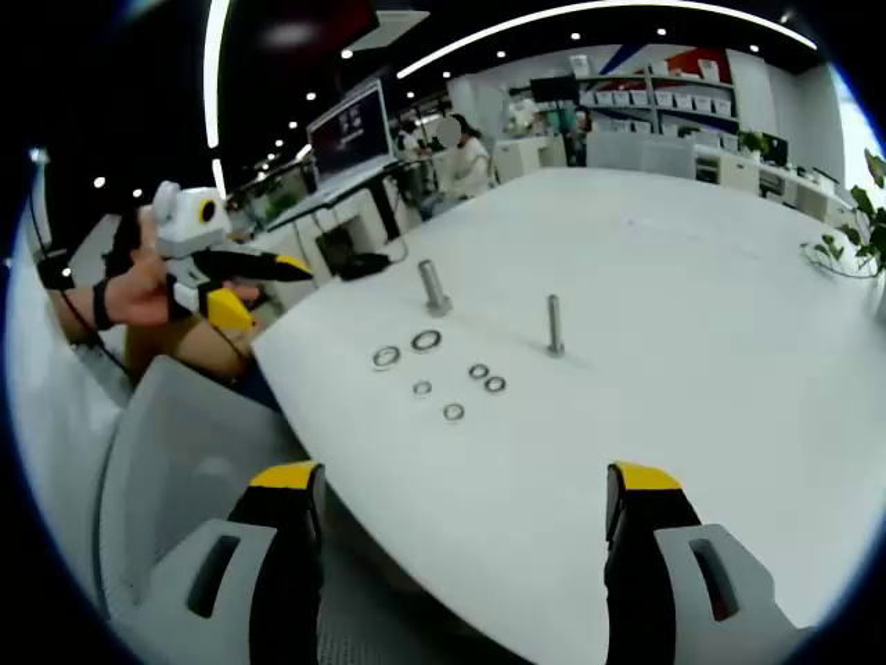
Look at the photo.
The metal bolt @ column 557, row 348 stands 0.055 meters high.
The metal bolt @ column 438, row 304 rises 0.066 meters from the table.
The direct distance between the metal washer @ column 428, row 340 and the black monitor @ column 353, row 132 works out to 0.708 meters.
